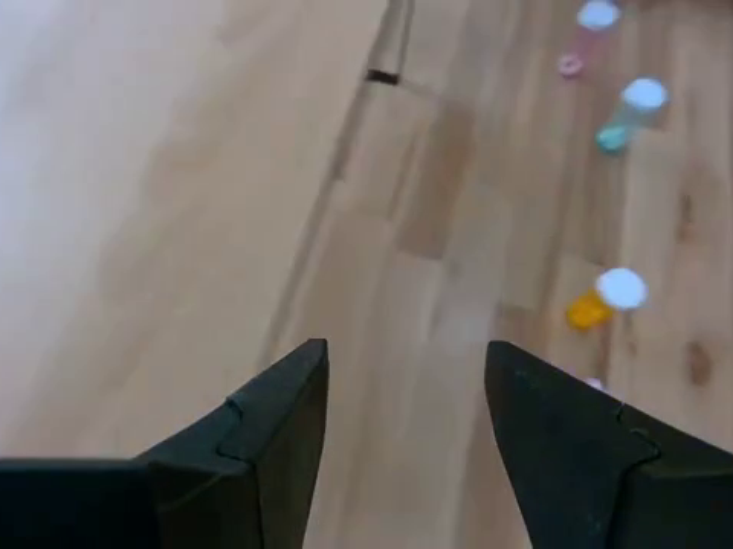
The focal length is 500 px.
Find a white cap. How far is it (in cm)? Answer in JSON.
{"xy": [620, 287], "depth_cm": 30.7}
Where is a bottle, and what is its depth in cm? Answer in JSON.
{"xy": [645, 93], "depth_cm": 36.4}
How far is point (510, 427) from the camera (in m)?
0.093
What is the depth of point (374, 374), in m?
0.342
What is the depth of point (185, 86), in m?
0.239
